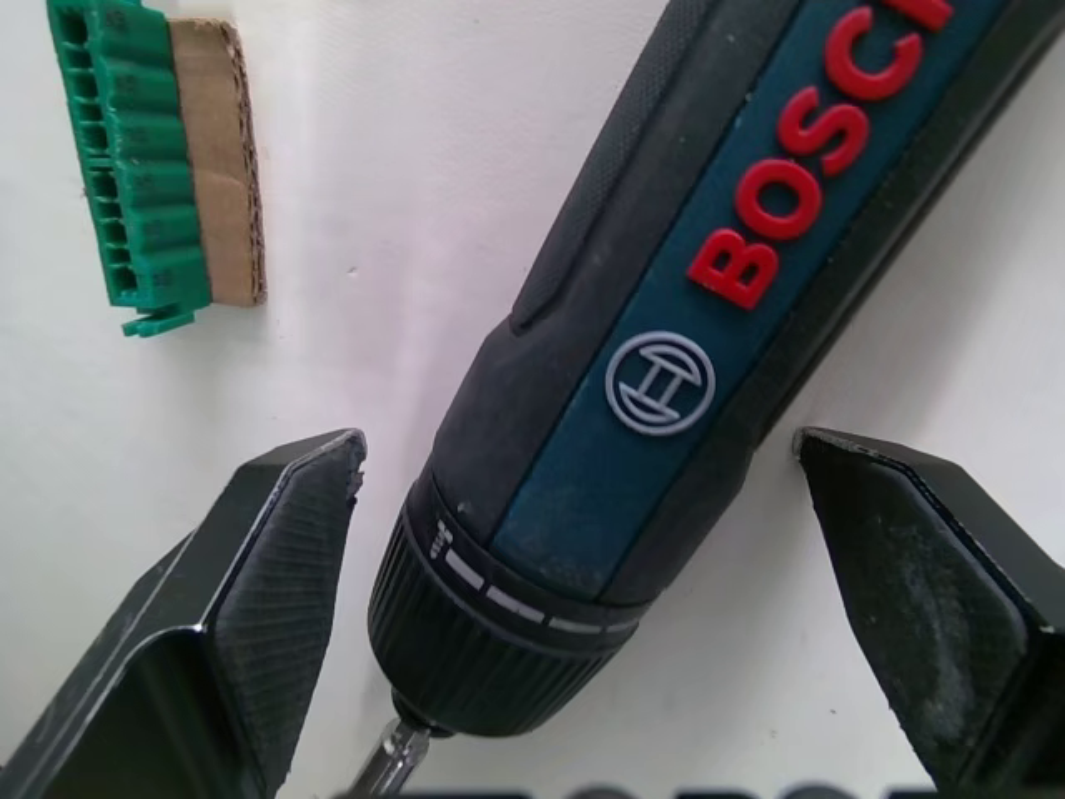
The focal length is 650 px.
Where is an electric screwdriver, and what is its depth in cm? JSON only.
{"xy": [701, 332], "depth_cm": 7.3}
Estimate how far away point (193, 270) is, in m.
0.118
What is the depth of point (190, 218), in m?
0.116
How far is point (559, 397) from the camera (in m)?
0.080
